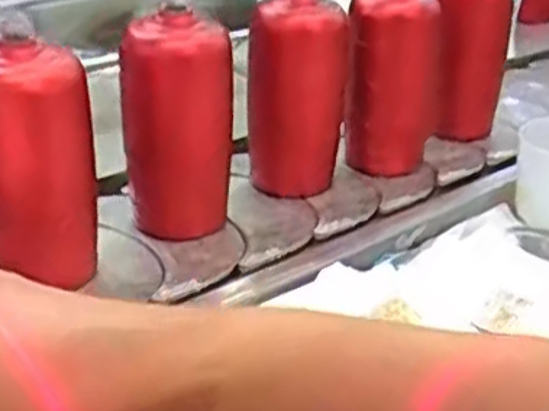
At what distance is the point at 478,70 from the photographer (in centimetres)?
90.5

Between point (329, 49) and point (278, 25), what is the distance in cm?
4.8

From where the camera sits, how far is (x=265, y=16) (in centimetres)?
74.3

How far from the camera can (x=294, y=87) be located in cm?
75.4

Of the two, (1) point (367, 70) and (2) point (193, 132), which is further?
(1) point (367, 70)

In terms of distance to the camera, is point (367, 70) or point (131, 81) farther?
point (367, 70)

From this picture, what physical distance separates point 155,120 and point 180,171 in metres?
0.046

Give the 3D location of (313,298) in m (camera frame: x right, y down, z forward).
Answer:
(0.028, 0.068, 0.630)

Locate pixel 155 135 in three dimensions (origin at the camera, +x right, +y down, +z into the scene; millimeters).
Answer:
(-93, -55, 689)

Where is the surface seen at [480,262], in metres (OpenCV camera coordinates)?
(0.167, 0.046, 0.696)

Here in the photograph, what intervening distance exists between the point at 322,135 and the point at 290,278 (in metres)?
0.182

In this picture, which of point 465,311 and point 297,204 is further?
point 297,204

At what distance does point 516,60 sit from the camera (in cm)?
120.9

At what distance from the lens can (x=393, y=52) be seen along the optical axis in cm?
80.9

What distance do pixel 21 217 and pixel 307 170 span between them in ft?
0.905

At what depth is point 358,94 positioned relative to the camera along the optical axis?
2.693ft

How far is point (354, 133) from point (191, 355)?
2.103 ft

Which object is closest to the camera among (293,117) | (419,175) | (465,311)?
(465,311)

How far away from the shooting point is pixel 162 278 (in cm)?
65.2

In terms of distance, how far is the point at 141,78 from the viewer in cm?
66.9

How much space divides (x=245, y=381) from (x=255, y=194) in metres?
0.574

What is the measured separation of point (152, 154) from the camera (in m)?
0.695

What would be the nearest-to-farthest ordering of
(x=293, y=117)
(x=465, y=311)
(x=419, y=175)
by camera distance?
1. (x=465, y=311)
2. (x=293, y=117)
3. (x=419, y=175)
